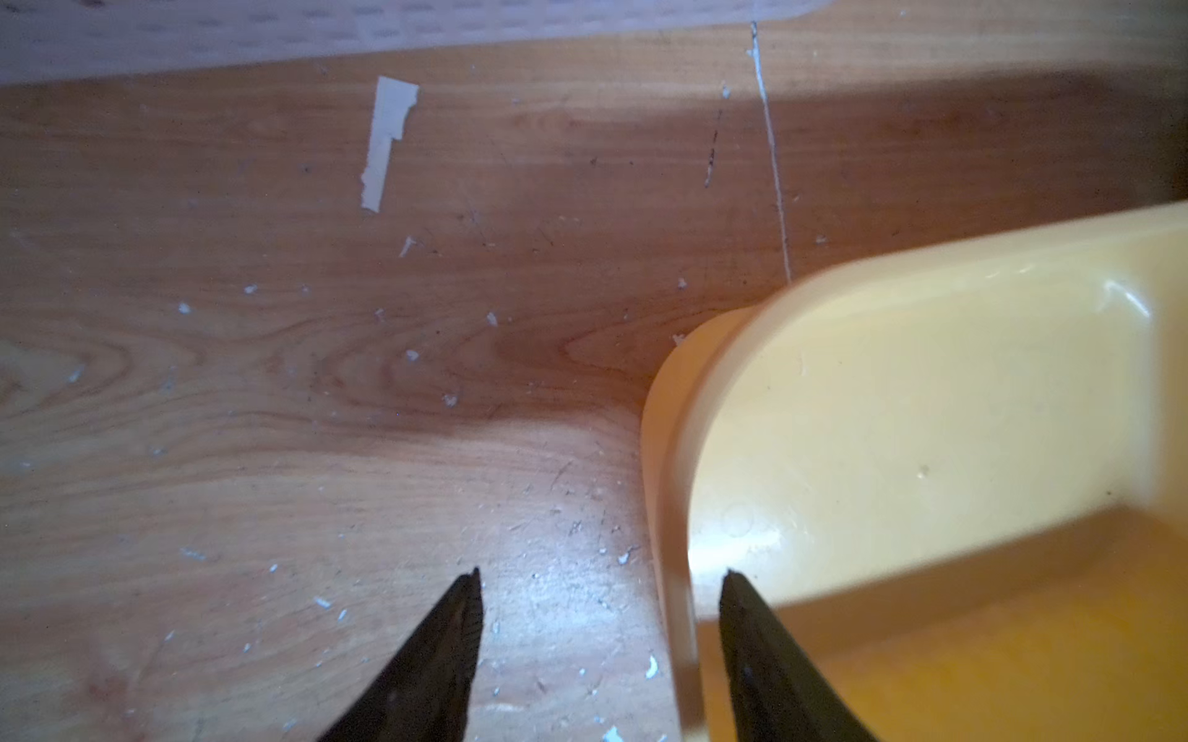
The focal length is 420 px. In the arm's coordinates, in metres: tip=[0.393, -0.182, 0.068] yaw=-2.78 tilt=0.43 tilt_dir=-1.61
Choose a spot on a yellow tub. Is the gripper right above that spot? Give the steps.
Yellow tub: at (917, 434)
Where the gripper would land: (575, 501)
Offset right in the picture: about 0.133 m
Offset up in the picture: about 0.017 m
Picture right, in the arm's axes = (cos(yaw), sin(yaw)) = (cos(-2.78), sin(-2.78)) = (-0.935, -0.354)
Picture up, in the arm's axes = (-sin(yaw), cos(yaw)) = (0.354, -0.935)
Move = offset right * picture right + offset up * picture up = 0.133 * (-0.935, -0.354) + 0.017 * (0.354, -0.935) = (-0.118, -0.063) m
New position = tip + move = (0.393, -0.182) + (-0.118, -0.063) = (0.275, -0.245) m
Distance to move = sqrt((-0.118)^2 + (-0.063)^2) = 0.134 m
Lined up (within 0.02 m)? 0.134 >= 0.02, so no
